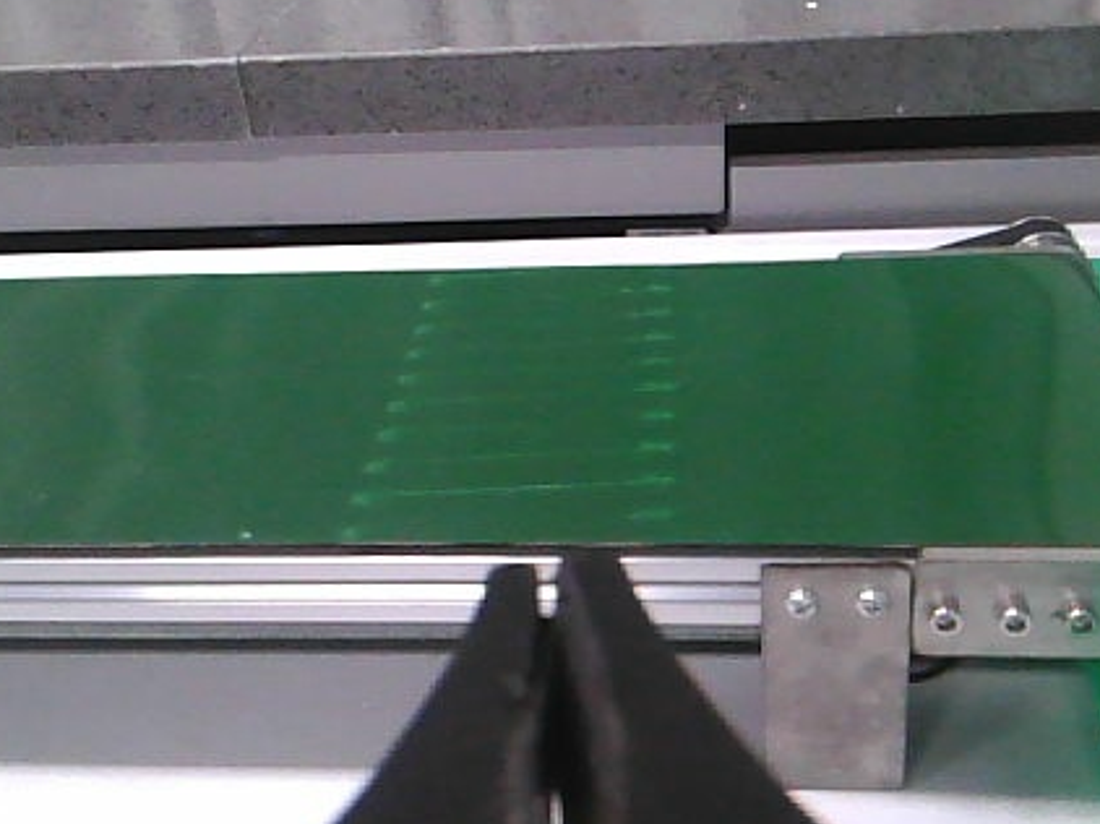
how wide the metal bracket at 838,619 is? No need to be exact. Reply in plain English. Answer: 0.03 m wide.
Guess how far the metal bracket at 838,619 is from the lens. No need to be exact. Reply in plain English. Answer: 0.30 m from the camera.
